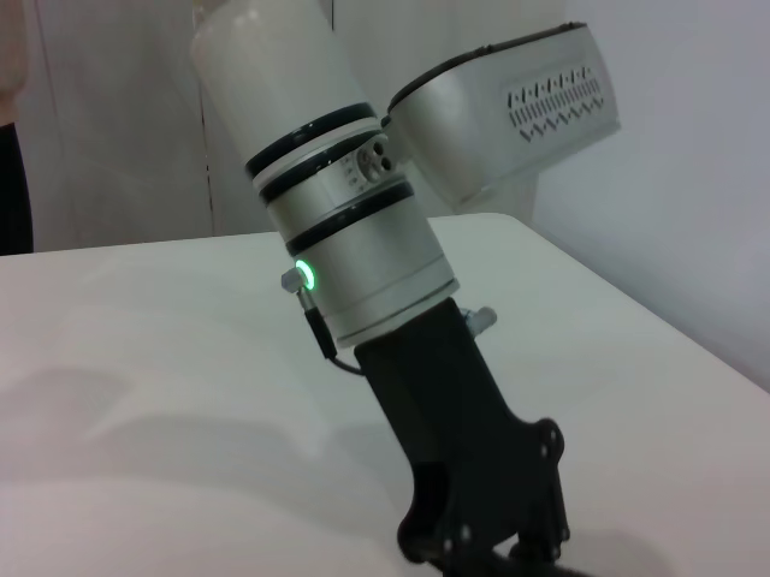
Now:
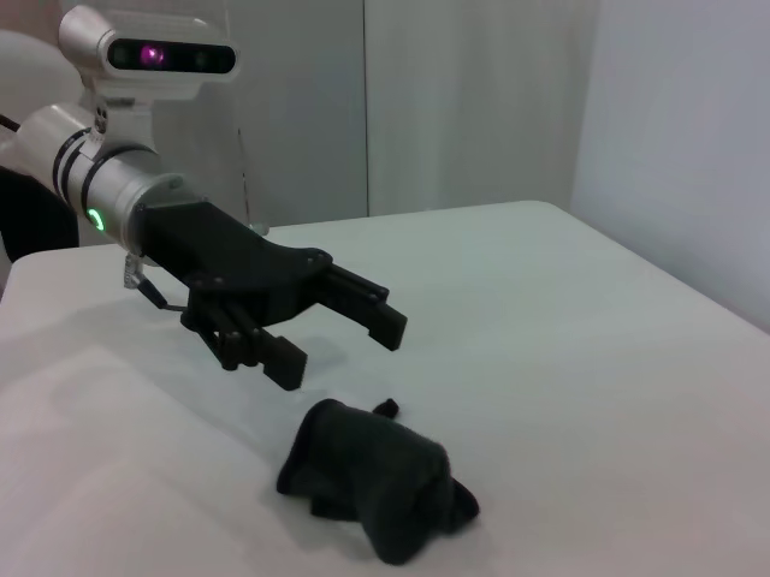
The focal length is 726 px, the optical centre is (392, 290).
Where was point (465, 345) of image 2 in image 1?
hidden
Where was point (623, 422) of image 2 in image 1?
[576, 456]
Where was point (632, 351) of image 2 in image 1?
[588, 379]
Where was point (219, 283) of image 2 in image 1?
moved
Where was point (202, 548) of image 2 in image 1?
out of view
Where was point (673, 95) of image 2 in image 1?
[636, 114]
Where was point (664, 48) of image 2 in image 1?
[628, 67]
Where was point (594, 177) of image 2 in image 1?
[557, 192]
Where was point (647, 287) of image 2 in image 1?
[606, 310]
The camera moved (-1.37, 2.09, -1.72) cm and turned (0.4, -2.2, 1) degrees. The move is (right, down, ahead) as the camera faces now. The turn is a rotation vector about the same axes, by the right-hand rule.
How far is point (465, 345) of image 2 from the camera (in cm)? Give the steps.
Same point in image 1: hidden, so can't triangulate
Depth ≈ 55.9 cm
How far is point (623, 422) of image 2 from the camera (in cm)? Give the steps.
Same point in image 1: (576, 456)
Lens distortion: small
With the camera's turn undone = (576, 456) rotated by (-0.4, 2.2, -1) degrees = (609, 460)
Disparity in y = 460 - 422 = 38 px
Pixels from centre = 460 - 290 = 170 px
Depth = (focal length × move down - pixels from centre × move ahead) / disparity = (726 × 2.09 - 170 × (-1.72)) / 38 = (1517.34 - (-292.4)) / 38 = 1809.74 / 38 = 47.6 cm
